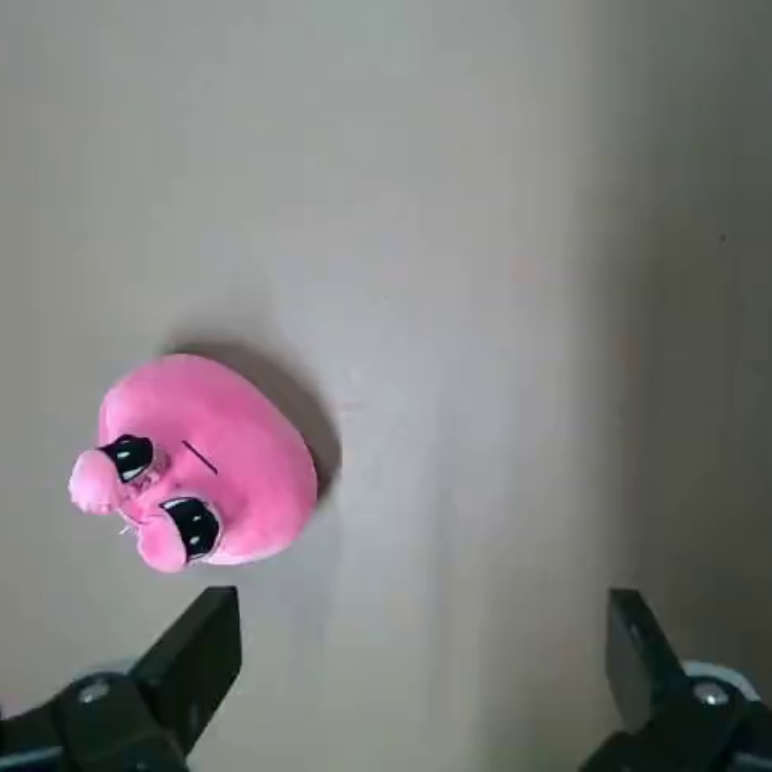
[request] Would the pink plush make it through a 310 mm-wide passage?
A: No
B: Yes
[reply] B: Yes
